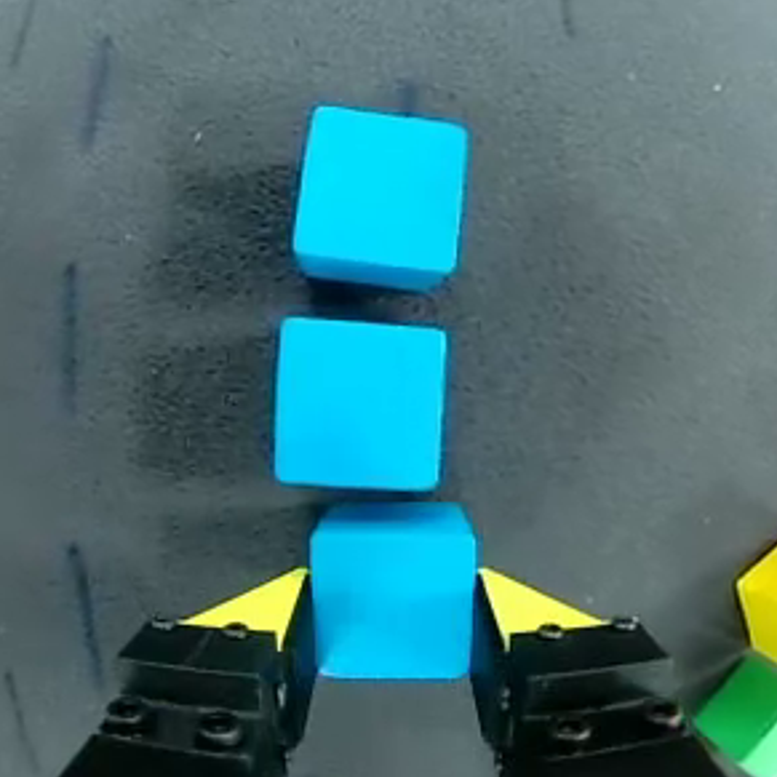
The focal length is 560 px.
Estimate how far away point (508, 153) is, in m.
0.13
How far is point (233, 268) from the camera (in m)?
0.13
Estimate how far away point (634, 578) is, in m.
0.14
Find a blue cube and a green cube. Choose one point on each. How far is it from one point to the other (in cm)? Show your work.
Blue cube: at (380, 177), depth ≈ 10.0 cm
Green cube: at (759, 719), depth ≈ 11.7 cm
Difference in the image plane ≈ 18.1 cm
Depth difference = 11.7 − 10.0 = 1.7 cm
Straight-line distance = √(difference in the image plane² + depth difference²) = √(18.1² + 1.7²) = 18.2 cm
